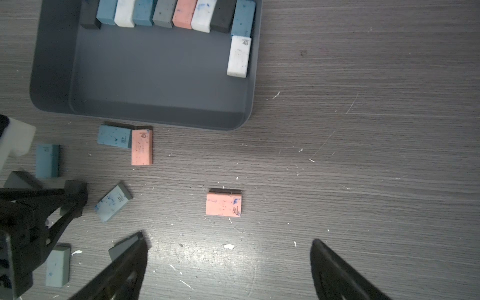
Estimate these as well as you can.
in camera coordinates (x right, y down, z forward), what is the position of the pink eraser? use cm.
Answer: (-1.2, 6.2, 20.8)
